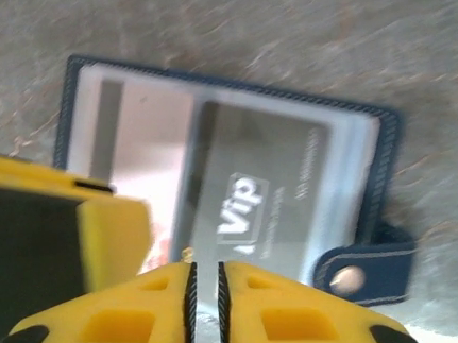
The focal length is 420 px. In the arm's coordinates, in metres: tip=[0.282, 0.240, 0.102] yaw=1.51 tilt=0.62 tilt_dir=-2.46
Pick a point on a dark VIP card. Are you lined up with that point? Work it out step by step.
Dark VIP card: at (259, 161)
Going straight down, the gripper lands at: (297, 209)
Gap right in the image ≈ -0.016 m
Gap up in the image ≈ 0.018 m
Image right, in the arm's axes = (cos(yaw), sin(yaw)) = (cos(1.51), sin(1.51)) = (0.061, 0.998)
Image up, in the arm's axes = (-sin(yaw), cos(yaw)) = (-0.998, 0.061)
Move = gap right × image right + gap up × image up = -0.016 × (0.061, 0.998) + 0.018 × (-0.998, 0.061) = (-0.019, -0.015) m
Goal = tip + move = (0.282, 0.240) + (-0.019, -0.015) = (0.263, 0.225) m
Distance to move = √((-0.019)² + (-0.015)²) = 0.024 m
Lined up (within 0.02 m)? 0.024 ≥ 0.02, so no
